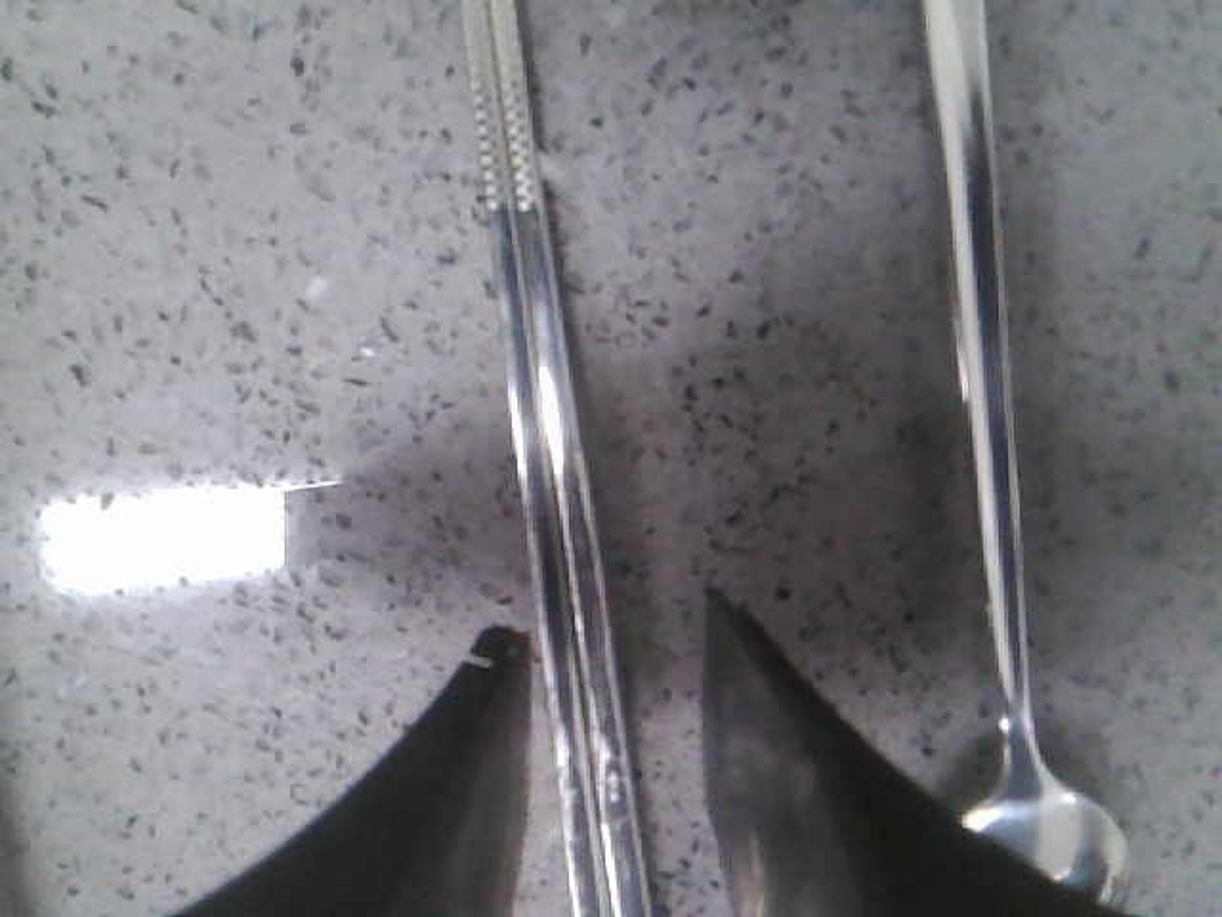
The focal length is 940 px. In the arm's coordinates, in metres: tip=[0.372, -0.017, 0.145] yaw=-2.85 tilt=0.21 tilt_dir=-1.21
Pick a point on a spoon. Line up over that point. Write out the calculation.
Spoon: pixel (1062, 831)
Spot straight below the gripper: (629, 615)
Gap right in the picture ~ 0.069 m
Gap up in the picture ~ -0.038 m
Picture right, in the arm's axes = (cos(yaw), sin(yaw)) = (cos(-2.85), sin(-2.85)) = (-0.958, -0.287)
Picture up, in the arm's axes = (-sin(yaw), cos(yaw)) = (0.287, -0.958)
Move = gap right * picture right + gap up * picture up = 0.069 * (-0.958, -0.287) + (-0.038) * (0.287, -0.958) = (-0.077, 0.017) m
New position = tip + move = (0.372, -0.017) + (-0.077, 0.017) = (0.295, 0.000) m
Length of the move = sqrt((-0.077)**2 + 0.017**2) = 0.079 m
Already lined up (within 0.02 m)? 0.079 >= 0.02, so no
